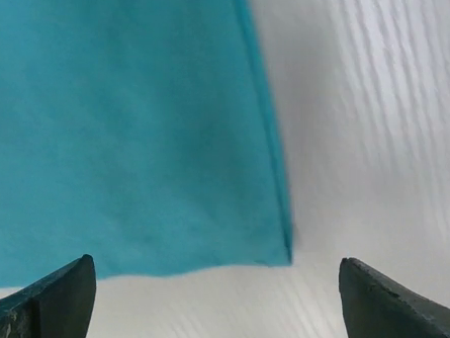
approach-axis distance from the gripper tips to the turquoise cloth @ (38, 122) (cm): 4.7
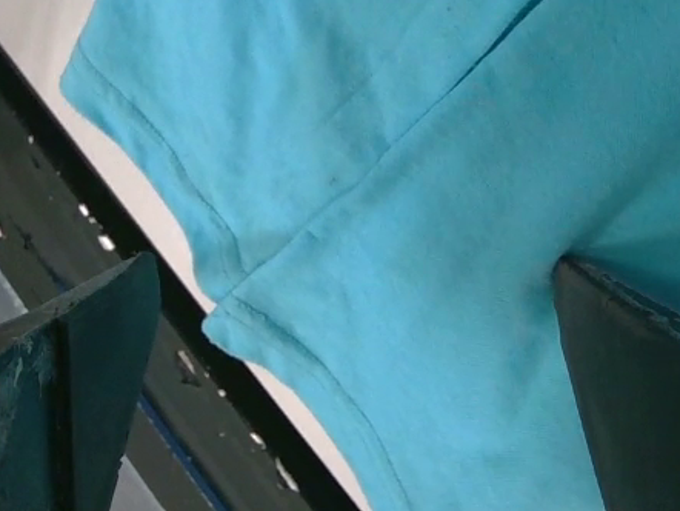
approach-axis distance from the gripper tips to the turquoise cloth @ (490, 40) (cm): 3.4
